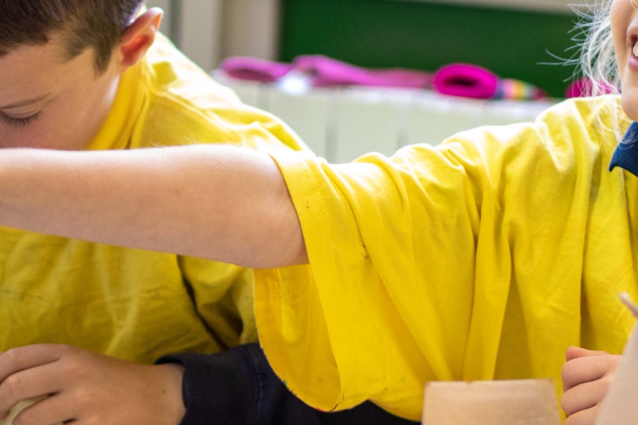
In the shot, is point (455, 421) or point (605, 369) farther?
point (605, 369)

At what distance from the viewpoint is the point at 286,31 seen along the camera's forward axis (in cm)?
207

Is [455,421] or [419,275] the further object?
[419,275]

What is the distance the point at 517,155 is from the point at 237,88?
2.68ft

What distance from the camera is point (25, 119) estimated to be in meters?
1.08

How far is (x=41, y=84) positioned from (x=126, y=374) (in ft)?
0.78

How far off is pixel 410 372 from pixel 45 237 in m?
0.37

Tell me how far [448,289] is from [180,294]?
25cm

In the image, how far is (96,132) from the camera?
115 centimetres

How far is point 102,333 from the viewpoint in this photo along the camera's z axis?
1.19 metres

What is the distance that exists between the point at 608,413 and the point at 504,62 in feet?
4.21

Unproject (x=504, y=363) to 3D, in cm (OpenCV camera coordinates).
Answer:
(16, 13, 111)

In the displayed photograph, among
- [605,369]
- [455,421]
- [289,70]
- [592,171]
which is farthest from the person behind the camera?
[289,70]

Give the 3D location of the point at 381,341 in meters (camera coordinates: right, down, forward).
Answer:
(0.05, 0.10, 1.02)

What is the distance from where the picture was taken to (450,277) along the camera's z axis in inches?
41.6

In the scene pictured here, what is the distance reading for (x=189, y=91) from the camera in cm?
119

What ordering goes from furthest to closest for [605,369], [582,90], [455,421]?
[582,90] > [605,369] > [455,421]

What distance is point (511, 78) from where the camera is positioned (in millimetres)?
1909

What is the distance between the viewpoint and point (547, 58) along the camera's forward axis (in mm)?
1877

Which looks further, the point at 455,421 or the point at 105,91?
the point at 105,91

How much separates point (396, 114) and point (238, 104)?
0.57 meters

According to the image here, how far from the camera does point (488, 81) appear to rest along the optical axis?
5.77 feet

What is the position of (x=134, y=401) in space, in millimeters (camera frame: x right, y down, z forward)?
(-140, 144, 1015)
